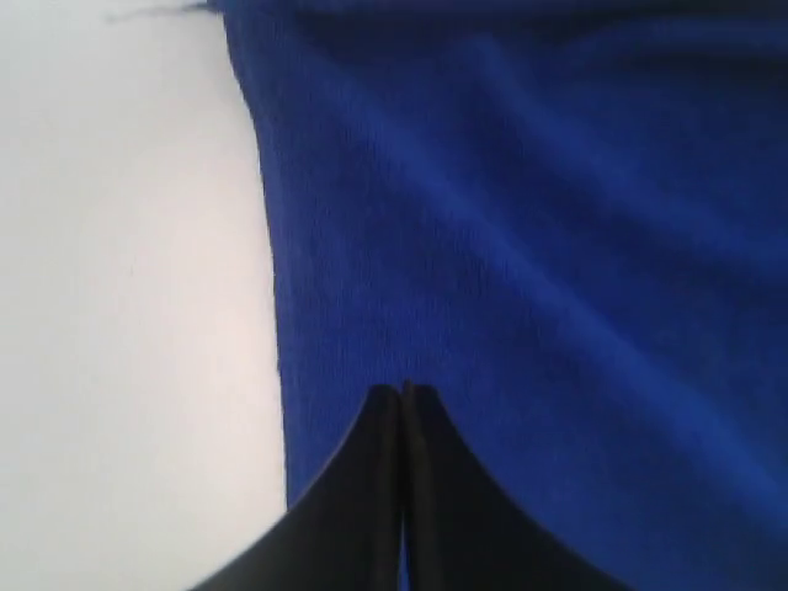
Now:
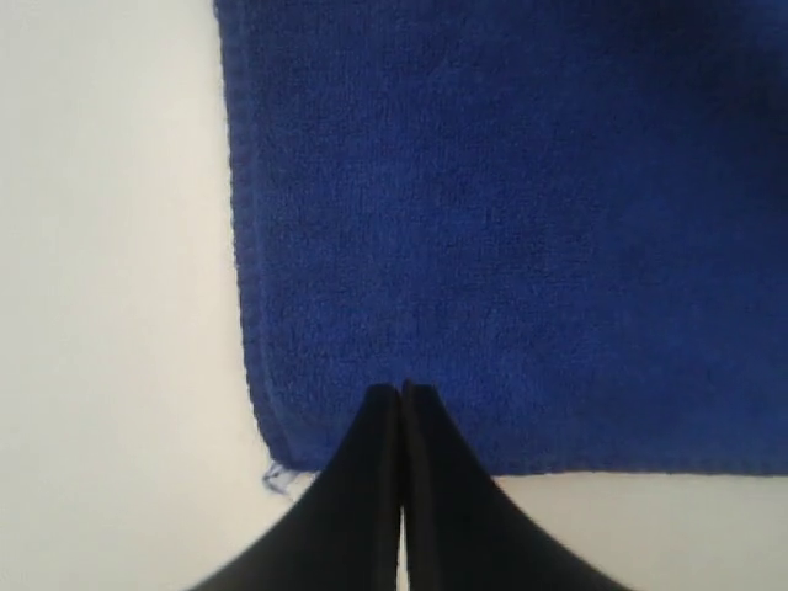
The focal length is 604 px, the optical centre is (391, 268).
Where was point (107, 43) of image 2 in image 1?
[202, 378]
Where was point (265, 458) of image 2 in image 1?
out of view
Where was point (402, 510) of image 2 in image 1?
on the gripper
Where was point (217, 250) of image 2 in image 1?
[273, 510]
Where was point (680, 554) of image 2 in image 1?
out of view
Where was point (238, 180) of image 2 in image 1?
[287, 461]
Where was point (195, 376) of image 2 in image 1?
out of view
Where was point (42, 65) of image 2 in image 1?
[158, 394]
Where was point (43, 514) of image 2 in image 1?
out of view
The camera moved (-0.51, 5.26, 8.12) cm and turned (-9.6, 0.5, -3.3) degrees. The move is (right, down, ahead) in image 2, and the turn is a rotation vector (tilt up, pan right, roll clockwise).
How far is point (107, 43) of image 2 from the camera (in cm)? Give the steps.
In image 1: (202, 378)
Lens distortion: small
Corrected for the turn = (202, 378) rotated by (9.6, -0.5, 3.3) degrees = (196, 265)
Parallax in y = 265 - 43 = 222 px
Pixels from centre = 265 - 268 = -3 px
Depth = (focal length * move down - pixels from centre * move ahead) / parallax = (604 * 5.26 - (-3) * 8.12) / 222 = (3177.04 - (-24.36)) / 222 = 3201.4 / 222 = 14.4 cm
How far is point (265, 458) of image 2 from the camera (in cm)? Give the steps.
In image 1: out of view, so can't triangulate
Depth ~ 16.3 cm
